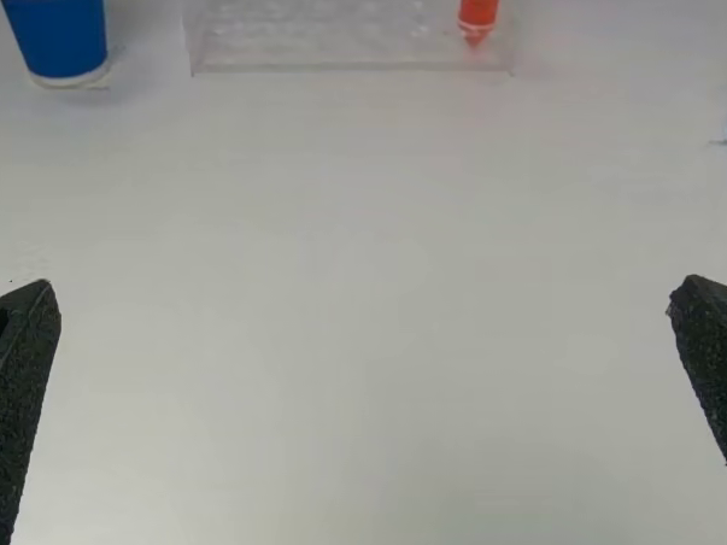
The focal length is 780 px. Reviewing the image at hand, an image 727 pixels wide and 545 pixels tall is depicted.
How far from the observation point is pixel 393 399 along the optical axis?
13.94 inches

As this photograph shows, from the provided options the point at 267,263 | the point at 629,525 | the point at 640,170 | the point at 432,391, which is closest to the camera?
the point at 629,525

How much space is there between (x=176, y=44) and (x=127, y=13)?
0.07 metres

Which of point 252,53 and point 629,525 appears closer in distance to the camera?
point 629,525

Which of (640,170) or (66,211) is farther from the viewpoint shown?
(640,170)

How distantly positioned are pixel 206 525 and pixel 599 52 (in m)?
0.47

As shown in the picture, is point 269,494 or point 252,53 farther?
point 252,53

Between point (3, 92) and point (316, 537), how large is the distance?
1.343 feet

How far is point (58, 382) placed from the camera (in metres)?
0.35

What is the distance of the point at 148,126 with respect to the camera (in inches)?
20.26

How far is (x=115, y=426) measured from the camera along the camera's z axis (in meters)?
0.34

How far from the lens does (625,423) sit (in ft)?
1.15

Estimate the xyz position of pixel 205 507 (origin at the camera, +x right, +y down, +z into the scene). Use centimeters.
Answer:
(-6.5, 9.6, 30.8)

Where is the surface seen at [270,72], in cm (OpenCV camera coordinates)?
(-6.8, -14.4, 57.0)

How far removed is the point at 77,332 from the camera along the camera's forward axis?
377 millimetres

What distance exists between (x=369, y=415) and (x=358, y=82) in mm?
294

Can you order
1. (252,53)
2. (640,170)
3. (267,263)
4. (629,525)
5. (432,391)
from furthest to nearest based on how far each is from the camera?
1. (252,53)
2. (640,170)
3. (267,263)
4. (432,391)
5. (629,525)

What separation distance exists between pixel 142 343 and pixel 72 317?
0.04m

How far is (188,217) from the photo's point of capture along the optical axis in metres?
0.45

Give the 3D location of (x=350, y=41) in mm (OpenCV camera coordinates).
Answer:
(-11, -167, 580)

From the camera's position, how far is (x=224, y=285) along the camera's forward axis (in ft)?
1.33

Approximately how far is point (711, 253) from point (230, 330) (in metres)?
0.26

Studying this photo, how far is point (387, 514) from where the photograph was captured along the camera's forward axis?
31.1 centimetres
